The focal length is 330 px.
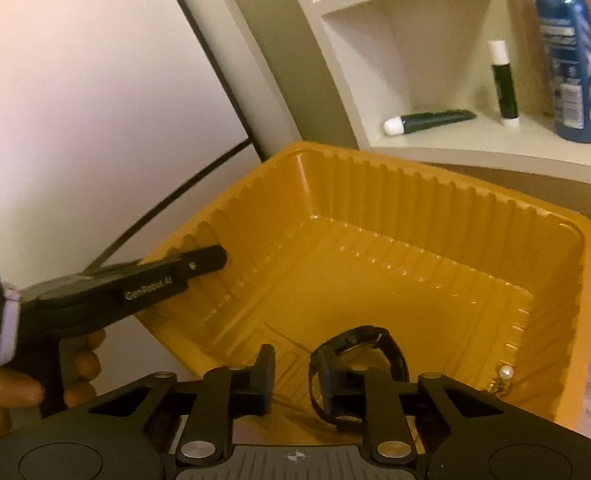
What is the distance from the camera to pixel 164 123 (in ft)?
1.201

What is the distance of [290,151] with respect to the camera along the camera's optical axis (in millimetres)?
302

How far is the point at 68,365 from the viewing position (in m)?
0.141

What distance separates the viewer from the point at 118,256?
0.353m

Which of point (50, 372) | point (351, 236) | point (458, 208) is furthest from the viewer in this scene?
point (351, 236)

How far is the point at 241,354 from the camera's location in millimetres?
234

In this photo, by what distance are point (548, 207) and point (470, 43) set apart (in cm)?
16.1

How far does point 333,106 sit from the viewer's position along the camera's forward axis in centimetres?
40.1

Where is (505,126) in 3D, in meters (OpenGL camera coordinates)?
(0.168, 0.096, -0.219)

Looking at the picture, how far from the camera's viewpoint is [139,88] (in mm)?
336

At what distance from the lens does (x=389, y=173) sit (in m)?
0.253

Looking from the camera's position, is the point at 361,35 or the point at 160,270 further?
the point at 361,35

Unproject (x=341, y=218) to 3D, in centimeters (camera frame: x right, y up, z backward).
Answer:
(4.2, 2.0, -30.5)

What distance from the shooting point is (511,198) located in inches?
7.64

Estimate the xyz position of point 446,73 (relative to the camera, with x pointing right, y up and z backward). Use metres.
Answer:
(0.142, 0.161, -0.264)

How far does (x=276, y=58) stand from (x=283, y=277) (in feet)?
0.940

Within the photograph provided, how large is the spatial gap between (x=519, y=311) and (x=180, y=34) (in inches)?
18.36

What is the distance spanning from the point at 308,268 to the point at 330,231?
0.147 feet

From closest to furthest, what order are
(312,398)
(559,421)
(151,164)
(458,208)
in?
(559,421) < (312,398) < (458,208) < (151,164)

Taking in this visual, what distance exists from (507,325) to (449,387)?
0.162 metres

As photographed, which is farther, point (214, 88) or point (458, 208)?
point (214, 88)

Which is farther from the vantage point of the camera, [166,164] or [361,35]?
[166,164]

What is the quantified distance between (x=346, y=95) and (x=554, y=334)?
22.9 cm
